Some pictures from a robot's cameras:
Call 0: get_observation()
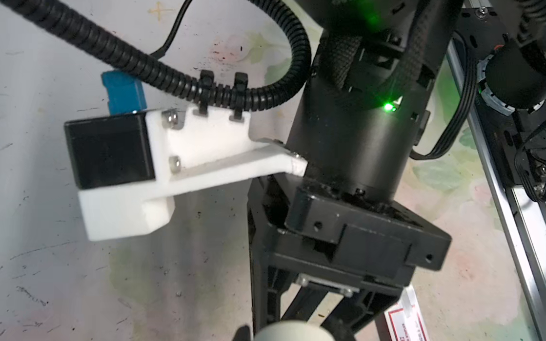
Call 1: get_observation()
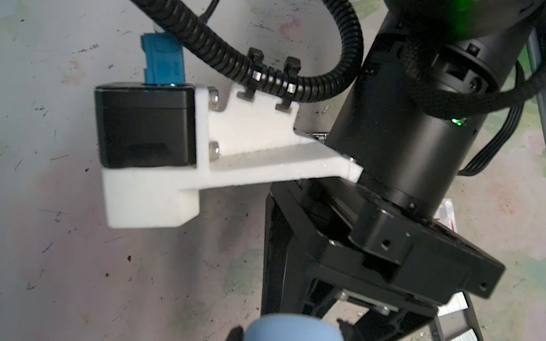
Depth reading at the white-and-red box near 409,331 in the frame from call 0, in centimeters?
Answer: 26.1cm
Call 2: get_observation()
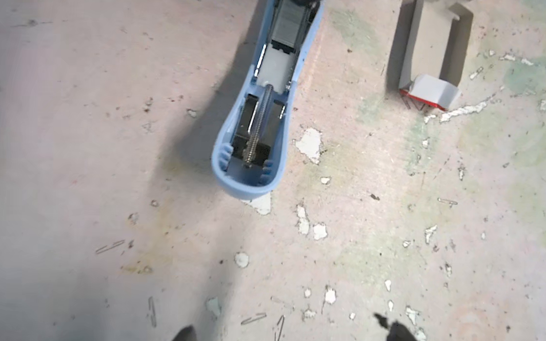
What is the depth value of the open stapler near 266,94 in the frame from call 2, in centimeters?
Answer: 14.4cm
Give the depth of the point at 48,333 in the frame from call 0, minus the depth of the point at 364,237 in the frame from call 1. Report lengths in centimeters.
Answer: 16.5cm
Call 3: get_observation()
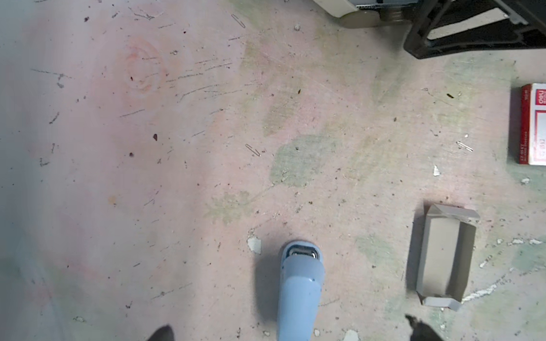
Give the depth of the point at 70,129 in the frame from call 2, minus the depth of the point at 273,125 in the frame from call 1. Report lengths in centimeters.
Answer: 2.4cm
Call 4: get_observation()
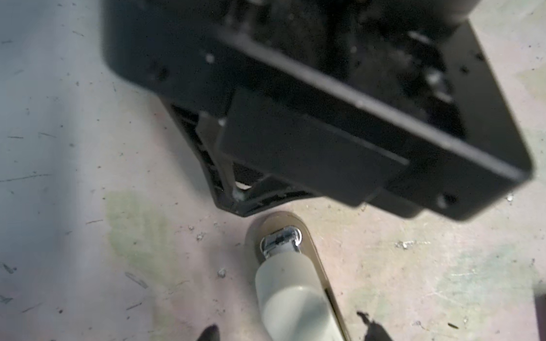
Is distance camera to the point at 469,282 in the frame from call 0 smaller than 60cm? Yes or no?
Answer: yes
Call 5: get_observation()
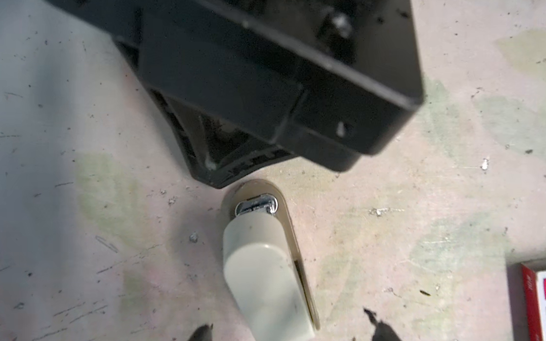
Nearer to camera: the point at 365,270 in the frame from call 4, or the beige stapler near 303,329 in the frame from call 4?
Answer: the beige stapler near 303,329 in the frame from call 4
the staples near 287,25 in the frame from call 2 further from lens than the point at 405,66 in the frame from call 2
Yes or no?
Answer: no
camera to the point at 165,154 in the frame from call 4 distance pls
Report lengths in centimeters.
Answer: 16.3cm
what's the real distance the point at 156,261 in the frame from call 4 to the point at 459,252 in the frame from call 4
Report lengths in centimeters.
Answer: 14.9cm
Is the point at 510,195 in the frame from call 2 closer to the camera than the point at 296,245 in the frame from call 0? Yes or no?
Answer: no
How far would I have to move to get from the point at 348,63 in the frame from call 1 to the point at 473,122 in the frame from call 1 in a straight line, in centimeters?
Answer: 5.5cm
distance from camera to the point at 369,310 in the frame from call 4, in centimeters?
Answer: 16.4cm
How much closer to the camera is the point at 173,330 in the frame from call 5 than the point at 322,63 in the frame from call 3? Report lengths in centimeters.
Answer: 5.8cm
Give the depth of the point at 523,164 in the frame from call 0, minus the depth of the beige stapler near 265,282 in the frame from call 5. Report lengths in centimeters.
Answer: 18.7cm
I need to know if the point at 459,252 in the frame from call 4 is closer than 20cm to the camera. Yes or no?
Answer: yes
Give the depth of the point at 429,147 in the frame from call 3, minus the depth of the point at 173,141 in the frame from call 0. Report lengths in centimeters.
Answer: 8.1cm
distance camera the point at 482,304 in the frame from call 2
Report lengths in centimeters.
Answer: 18.3cm
